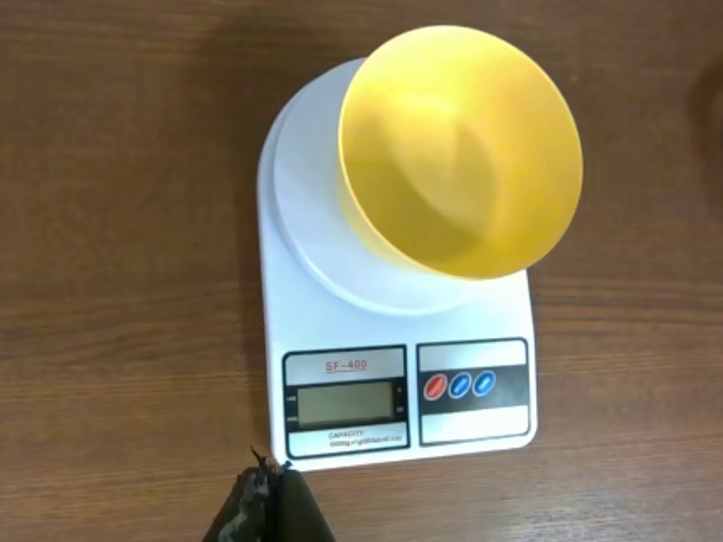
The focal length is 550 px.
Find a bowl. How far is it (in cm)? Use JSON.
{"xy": [463, 152], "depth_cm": 29.2}
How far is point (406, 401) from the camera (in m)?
0.29
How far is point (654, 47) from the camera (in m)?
0.39
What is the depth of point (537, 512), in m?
0.32
